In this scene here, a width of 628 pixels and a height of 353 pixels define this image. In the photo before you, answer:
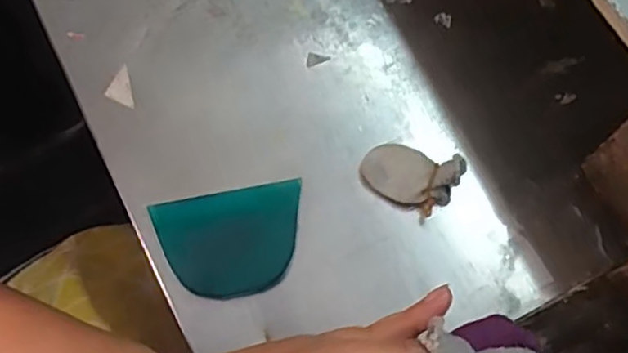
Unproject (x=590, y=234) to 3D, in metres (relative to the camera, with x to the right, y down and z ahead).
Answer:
(0.155, 0.033, 0.361)

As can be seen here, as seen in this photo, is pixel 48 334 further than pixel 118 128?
No

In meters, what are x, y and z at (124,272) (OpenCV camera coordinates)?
(-0.140, 0.071, 0.475)

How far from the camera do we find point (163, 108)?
39.4cm

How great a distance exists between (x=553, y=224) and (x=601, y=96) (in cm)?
8.3

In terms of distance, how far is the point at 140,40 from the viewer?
0.406 metres

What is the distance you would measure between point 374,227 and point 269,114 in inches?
3.64

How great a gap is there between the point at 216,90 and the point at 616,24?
0.223m

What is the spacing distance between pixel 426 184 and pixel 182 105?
0.155m

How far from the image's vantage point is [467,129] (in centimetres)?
38.4

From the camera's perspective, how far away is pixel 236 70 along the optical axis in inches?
15.63

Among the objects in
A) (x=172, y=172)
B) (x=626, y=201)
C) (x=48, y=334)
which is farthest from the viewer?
(x=172, y=172)

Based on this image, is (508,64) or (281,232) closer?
(281,232)

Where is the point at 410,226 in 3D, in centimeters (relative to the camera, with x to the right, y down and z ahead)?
(5.4, 2.9, 36.5)

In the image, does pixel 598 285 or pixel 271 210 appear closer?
pixel 598 285

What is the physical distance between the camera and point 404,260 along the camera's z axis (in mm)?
359

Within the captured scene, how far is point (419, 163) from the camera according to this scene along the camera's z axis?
0.359 metres

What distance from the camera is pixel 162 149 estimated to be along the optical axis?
38.1 centimetres

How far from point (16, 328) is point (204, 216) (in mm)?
109

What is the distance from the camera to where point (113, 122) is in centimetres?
38.9

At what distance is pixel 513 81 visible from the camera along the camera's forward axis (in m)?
0.396

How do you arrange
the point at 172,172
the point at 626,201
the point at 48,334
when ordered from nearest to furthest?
the point at 48,334 → the point at 626,201 → the point at 172,172

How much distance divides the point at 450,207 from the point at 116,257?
26.2 centimetres
